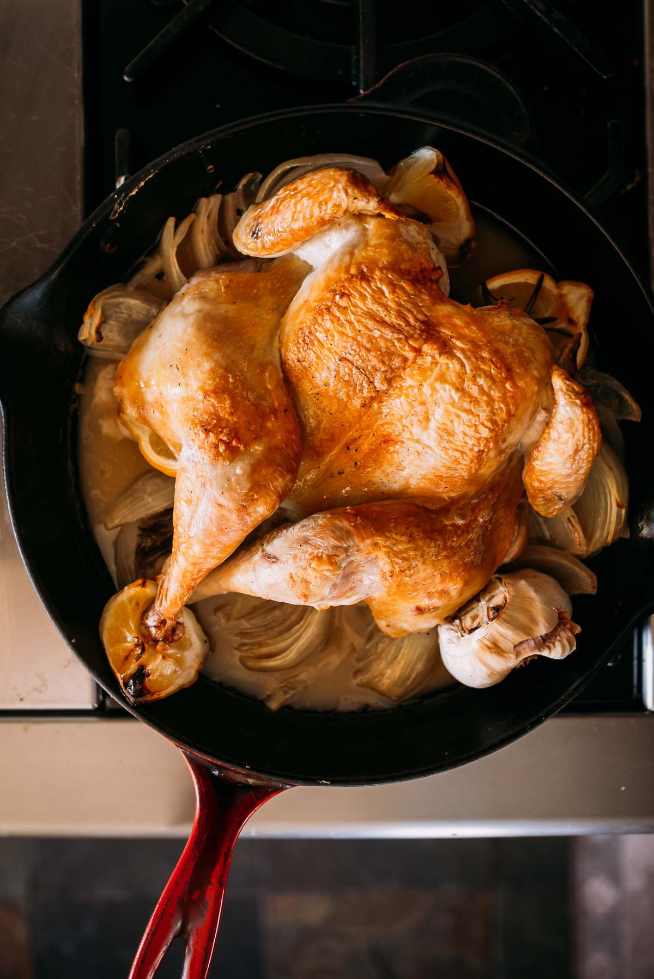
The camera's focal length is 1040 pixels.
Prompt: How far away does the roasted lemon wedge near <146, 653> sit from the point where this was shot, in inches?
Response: roughly 19.0 in

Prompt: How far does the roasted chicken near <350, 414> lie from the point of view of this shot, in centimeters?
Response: roughly 45.3 cm

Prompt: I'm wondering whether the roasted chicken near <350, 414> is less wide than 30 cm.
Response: yes

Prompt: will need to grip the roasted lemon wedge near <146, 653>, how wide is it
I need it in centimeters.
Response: roughly 5.3 cm

